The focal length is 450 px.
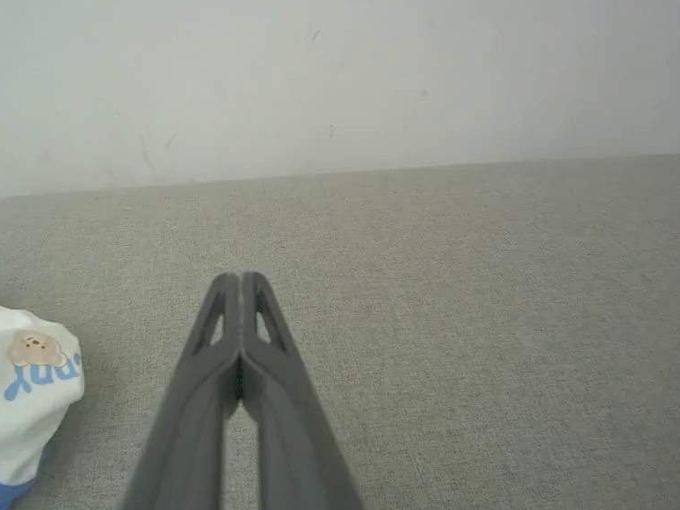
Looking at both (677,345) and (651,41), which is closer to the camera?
(677,345)

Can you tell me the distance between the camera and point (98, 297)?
0.304m

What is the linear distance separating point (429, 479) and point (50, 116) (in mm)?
591

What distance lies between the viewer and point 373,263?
13.77 inches

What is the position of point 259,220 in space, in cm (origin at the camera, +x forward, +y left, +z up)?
(39.8, 7.3, 3.1)

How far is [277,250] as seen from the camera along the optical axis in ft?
1.178

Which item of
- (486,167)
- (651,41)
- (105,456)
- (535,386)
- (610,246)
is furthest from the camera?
(651,41)

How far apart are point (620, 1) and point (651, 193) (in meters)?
0.304

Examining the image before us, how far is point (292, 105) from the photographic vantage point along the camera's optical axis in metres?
0.592

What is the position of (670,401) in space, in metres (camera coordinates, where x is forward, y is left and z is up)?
(0.279, -0.179, -0.080)

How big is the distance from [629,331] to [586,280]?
0.047 meters

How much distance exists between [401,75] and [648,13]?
0.333 m

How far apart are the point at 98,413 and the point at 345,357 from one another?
0.146 meters

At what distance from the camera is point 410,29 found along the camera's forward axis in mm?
564

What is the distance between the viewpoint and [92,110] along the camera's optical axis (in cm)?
53.1

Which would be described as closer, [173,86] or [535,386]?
[535,386]

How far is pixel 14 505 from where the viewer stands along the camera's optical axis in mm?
198

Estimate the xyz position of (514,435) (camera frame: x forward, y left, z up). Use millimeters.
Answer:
(254, -88, -93)

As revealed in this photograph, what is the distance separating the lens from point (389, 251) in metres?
0.363

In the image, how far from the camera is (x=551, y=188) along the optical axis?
1.532 feet

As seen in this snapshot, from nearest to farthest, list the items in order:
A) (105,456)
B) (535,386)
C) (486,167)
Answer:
(105,456)
(535,386)
(486,167)

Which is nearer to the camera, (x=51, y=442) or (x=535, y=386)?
(x=51, y=442)

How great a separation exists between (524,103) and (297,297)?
1.705ft
